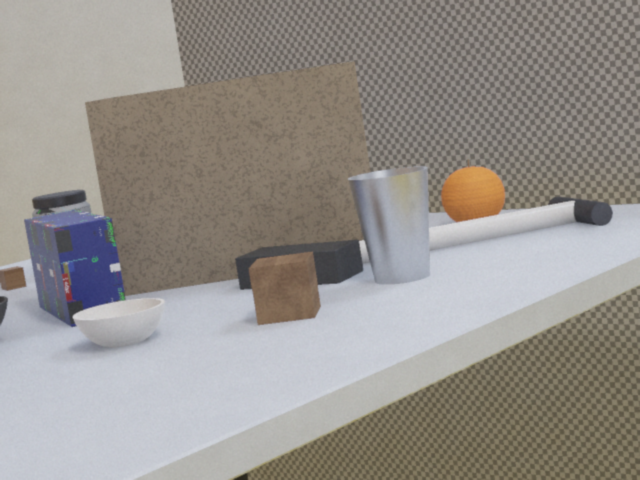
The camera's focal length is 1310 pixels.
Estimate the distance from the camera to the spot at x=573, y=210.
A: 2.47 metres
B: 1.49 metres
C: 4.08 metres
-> B
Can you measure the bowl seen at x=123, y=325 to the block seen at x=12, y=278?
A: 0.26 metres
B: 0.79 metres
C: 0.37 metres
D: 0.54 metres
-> D
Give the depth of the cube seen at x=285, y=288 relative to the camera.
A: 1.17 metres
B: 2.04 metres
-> A
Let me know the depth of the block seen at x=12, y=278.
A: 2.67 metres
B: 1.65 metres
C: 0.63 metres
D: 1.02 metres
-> B
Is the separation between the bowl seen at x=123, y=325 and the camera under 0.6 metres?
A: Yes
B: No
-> B
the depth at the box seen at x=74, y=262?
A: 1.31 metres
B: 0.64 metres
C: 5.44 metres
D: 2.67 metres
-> A
